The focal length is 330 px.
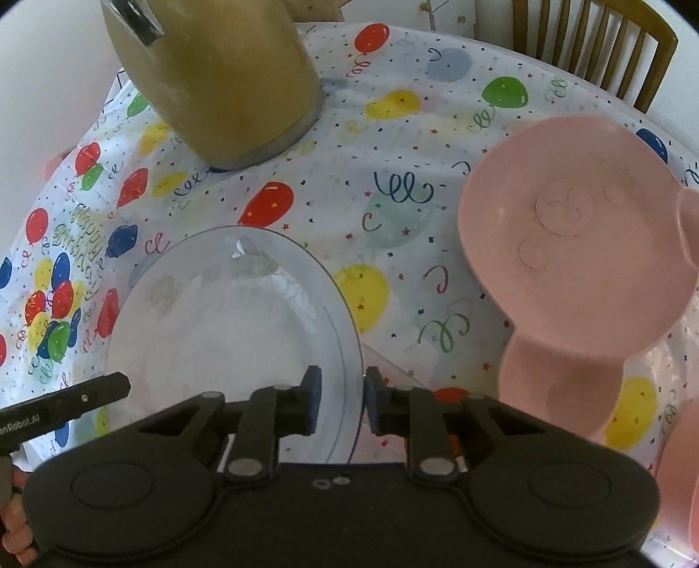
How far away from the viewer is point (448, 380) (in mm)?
172

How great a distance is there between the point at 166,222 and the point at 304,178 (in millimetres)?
139

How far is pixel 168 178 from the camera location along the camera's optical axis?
28.3 centimetres

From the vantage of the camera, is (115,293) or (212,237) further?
(115,293)

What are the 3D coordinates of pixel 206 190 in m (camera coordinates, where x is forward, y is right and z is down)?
(0.259, -0.120, -0.094)

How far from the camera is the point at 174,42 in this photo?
0.469 ft

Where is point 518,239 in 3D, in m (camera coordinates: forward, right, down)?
(0.179, 0.109, -0.036)

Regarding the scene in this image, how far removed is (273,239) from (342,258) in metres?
0.046

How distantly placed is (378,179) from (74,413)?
25.4 cm

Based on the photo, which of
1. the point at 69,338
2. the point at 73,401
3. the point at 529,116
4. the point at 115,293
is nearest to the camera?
the point at 73,401

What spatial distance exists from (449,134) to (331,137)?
9.6 cm

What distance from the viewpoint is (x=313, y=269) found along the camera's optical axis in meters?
0.172

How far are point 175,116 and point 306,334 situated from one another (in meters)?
0.212

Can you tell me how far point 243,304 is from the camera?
0.714 feet

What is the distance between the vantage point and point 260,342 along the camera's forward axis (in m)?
0.209

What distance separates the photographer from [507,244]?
0.176 metres

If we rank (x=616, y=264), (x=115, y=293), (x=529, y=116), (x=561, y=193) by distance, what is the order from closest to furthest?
(x=616, y=264) → (x=561, y=193) → (x=529, y=116) → (x=115, y=293)

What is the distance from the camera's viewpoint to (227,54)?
0.171 meters

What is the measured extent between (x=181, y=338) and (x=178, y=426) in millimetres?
167

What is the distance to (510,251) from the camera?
17.6 centimetres

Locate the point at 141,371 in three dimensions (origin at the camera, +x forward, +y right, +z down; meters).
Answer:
(0.216, -0.158, 0.058)

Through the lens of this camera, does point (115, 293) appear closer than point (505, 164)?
No

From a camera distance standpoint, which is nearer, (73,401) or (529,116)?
(73,401)
